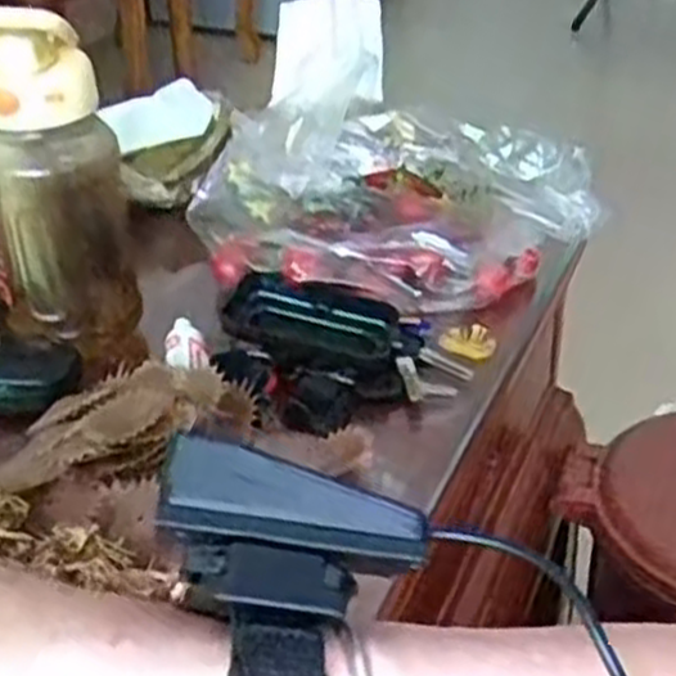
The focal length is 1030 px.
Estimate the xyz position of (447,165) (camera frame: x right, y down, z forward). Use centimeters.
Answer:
(8.4, -13.2, 78.3)

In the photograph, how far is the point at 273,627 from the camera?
0.827ft

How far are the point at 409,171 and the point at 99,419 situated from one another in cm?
32.5

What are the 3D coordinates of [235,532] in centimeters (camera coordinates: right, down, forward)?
(-2.5, 4.8, 25.6)

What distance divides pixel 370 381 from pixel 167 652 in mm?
403

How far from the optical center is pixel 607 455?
921mm

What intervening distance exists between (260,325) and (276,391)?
0.045m

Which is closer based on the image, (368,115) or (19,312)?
(19,312)

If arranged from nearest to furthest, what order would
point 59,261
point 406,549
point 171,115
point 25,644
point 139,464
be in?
1. point 25,644
2. point 406,549
3. point 139,464
4. point 59,261
5. point 171,115

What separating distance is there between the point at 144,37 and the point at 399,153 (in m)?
1.998

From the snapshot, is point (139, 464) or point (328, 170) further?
point (328, 170)

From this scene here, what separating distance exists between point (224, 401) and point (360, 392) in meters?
0.096

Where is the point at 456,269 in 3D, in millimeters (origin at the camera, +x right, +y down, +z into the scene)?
(81, -47, 694)

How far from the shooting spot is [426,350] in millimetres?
678

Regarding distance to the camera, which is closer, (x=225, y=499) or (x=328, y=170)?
(x=225, y=499)

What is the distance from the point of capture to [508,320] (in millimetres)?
789

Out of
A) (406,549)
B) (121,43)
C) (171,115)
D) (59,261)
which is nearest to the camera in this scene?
(406,549)

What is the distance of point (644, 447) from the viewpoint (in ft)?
2.971

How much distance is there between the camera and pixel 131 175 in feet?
2.721

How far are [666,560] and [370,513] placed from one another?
0.618 metres

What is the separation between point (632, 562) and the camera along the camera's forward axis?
2.716ft

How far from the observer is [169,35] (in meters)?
2.691

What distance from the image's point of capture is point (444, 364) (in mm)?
670
